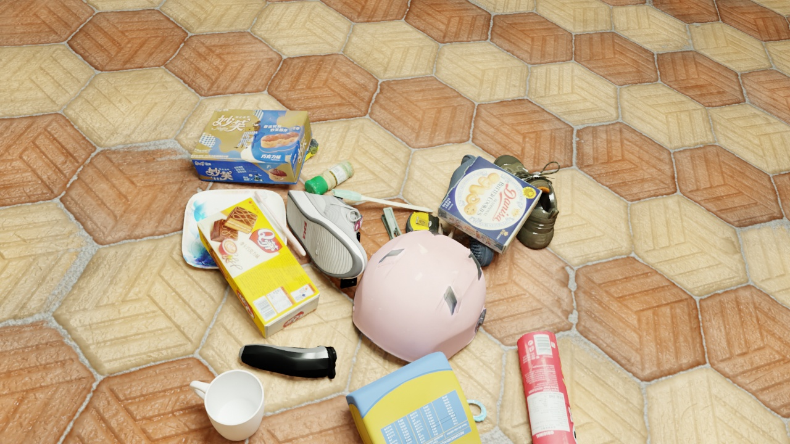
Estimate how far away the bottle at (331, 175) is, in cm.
117.1
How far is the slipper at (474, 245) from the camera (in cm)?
113.4
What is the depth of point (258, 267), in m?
0.954
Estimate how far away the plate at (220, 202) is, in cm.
107.3
